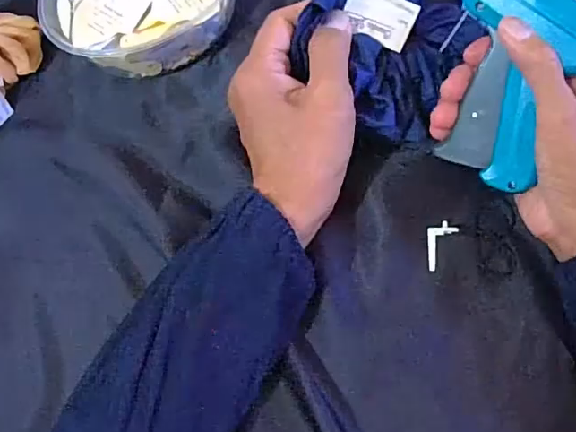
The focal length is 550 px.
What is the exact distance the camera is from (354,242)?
1.078ft

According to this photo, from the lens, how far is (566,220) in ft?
0.896

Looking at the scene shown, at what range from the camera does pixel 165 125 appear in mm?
361

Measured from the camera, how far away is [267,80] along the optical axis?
290 millimetres

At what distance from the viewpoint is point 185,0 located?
350 mm

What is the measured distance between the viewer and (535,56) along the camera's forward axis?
0.257 metres

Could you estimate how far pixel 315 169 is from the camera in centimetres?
27.9

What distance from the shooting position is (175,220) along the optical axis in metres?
0.336
